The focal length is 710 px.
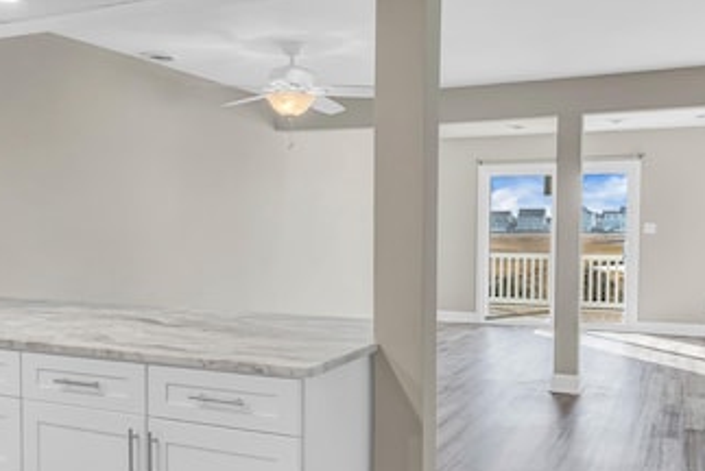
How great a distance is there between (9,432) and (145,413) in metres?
0.62

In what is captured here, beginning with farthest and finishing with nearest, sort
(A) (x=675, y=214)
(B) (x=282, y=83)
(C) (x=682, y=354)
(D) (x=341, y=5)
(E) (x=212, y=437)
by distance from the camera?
(A) (x=675, y=214) → (C) (x=682, y=354) → (B) (x=282, y=83) → (D) (x=341, y=5) → (E) (x=212, y=437)

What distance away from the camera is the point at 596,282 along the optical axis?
9.39 meters

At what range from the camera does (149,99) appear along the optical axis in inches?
198

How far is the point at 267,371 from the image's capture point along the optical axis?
2.05 m

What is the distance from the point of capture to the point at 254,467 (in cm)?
211

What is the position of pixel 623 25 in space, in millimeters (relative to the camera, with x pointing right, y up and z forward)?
(1534, 1192, 4103)

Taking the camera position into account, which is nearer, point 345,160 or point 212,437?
point 212,437

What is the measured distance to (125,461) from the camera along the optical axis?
2.30 m

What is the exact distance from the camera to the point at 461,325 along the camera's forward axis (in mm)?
9129

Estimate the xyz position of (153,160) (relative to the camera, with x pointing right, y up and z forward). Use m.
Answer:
(-1.41, 0.53, 5.05)

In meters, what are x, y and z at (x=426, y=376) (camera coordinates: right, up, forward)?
(0.25, -0.48, 2.43)

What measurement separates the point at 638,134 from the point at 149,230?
628 centimetres

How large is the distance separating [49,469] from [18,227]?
193cm

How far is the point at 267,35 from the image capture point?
4433mm

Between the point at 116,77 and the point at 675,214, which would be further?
the point at 675,214

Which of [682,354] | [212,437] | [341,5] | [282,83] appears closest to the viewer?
[212,437]

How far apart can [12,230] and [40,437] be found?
6.00 ft

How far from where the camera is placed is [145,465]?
2.26m

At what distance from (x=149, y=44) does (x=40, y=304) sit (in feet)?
6.32

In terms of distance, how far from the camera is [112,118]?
15.3 ft

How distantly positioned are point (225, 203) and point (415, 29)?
3.81 m

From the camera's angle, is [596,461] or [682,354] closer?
[596,461]
